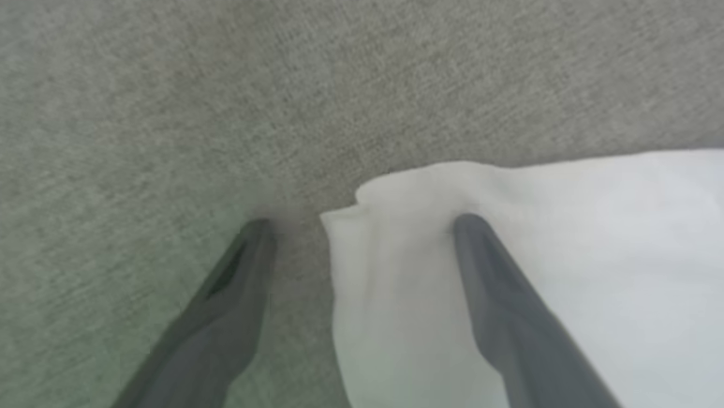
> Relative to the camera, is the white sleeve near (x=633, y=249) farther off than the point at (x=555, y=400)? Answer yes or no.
Yes.
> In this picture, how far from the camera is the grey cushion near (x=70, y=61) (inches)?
3.6
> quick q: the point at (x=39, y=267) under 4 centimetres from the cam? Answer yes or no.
No.
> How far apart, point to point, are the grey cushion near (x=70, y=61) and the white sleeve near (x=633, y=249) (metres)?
0.123
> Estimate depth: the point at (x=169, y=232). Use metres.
0.093
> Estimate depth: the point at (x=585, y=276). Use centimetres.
9.8
